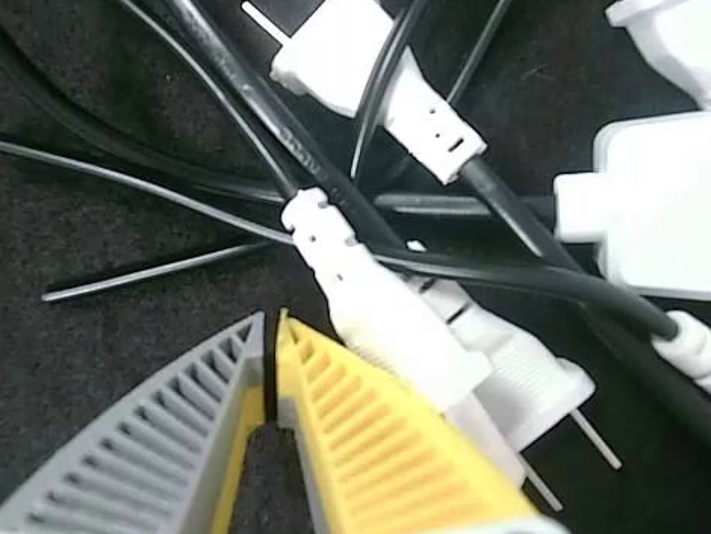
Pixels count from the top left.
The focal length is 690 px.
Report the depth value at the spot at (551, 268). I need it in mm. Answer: 112
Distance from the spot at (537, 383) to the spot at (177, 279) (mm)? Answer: 69
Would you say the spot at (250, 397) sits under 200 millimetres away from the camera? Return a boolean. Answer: true
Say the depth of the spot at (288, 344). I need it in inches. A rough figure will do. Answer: 5
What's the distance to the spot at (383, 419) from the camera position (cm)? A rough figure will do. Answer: 10
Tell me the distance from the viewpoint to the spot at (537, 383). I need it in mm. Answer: 116
